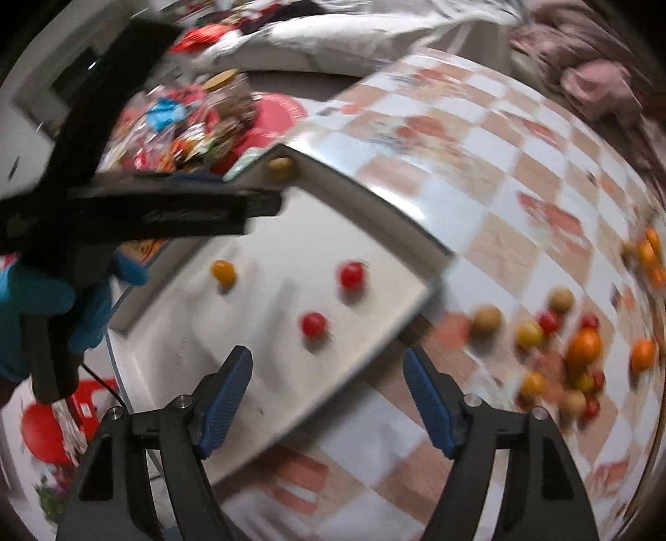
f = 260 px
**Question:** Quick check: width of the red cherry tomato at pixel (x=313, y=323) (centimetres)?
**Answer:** 1.8 cm.

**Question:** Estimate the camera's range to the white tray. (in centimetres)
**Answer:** 21.7 cm.

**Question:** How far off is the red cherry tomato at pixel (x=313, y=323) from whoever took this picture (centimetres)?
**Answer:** 17.7 cm.

